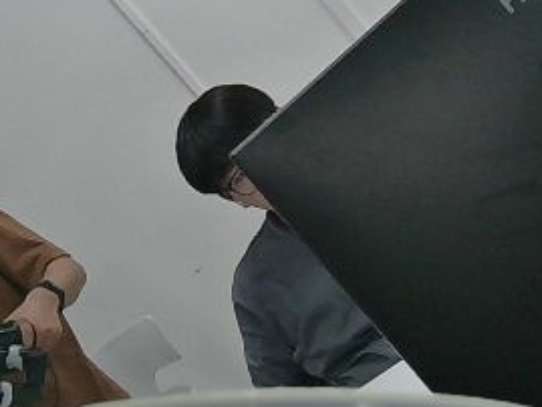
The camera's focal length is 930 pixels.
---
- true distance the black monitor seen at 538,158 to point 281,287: 94 cm
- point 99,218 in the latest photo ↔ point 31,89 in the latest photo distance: 42 cm
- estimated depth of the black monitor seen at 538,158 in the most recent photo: 69 cm
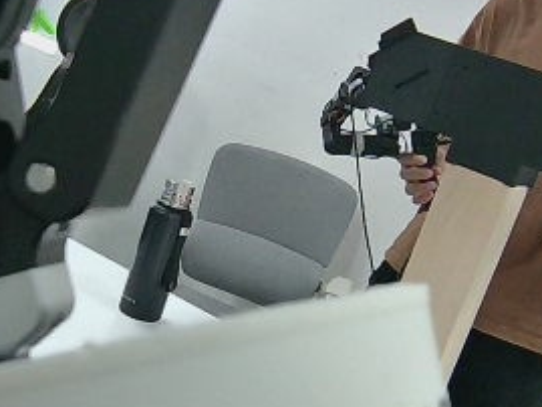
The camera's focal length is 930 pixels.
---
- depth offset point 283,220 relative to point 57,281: 254 cm
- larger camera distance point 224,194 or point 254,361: point 224,194
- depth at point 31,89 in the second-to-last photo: 263 cm
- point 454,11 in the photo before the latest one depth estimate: 67 cm
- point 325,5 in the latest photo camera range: 280 cm
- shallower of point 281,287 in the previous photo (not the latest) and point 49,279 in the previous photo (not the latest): point 281,287 in the previous photo (not the latest)
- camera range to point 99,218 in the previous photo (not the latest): 272 cm
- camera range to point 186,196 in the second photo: 143 cm
